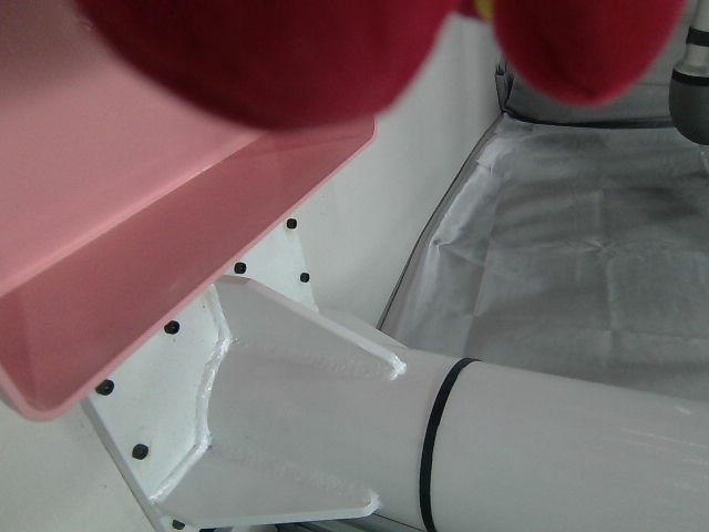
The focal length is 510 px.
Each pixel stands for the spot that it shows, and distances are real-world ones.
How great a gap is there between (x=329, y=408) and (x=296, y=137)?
0.23 meters

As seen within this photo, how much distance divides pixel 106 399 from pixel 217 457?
0.11 meters

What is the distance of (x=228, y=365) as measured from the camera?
0.41 m

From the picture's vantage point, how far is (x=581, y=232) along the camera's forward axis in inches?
35.47

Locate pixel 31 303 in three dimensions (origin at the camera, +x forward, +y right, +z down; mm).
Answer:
(266, -170, 19)

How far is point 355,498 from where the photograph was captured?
1.126 ft

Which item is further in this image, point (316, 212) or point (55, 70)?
point (316, 212)

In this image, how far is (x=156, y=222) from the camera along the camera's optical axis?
0.33 m

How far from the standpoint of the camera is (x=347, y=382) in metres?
0.36

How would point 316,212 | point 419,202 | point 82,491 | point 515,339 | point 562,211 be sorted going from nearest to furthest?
point 82,491
point 316,212
point 515,339
point 419,202
point 562,211

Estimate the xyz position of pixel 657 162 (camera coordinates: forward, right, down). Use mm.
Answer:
(1076, 636, -220)

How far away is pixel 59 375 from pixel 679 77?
3.184ft

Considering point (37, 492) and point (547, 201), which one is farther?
point (547, 201)

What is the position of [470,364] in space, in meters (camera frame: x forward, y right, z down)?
(0.366, 0.082, 0.070)

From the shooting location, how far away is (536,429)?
307mm

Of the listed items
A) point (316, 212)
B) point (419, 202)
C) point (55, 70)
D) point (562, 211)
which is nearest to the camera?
point (55, 70)

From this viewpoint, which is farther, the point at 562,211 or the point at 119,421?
the point at 562,211

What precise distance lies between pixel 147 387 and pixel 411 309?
46.8 centimetres

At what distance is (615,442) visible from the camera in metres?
0.29

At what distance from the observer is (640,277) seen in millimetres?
788

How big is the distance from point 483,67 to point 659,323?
2.296 ft

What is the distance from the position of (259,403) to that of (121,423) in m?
0.10

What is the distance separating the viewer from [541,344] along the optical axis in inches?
27.71
